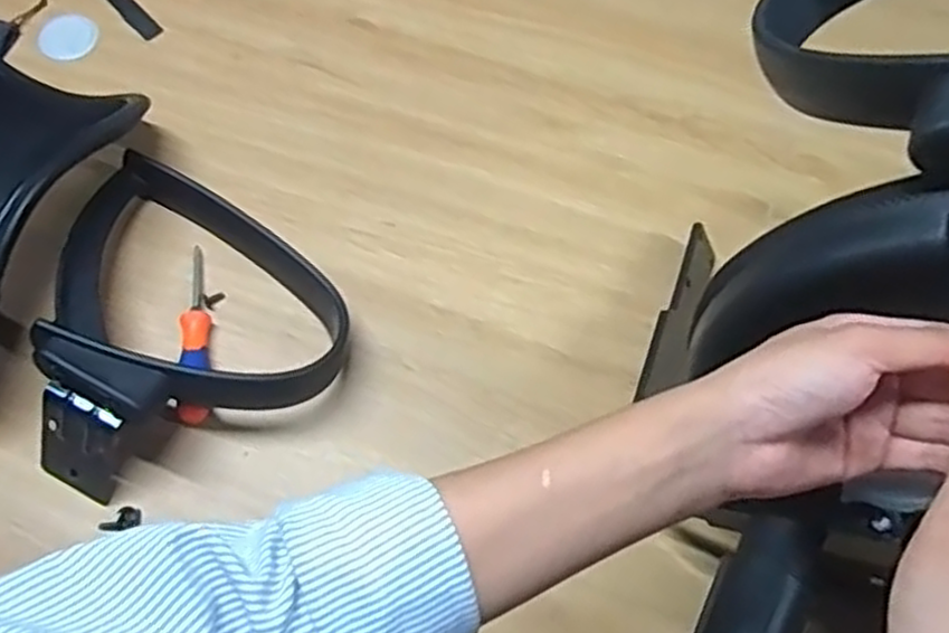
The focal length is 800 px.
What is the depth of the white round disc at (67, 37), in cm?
92.9
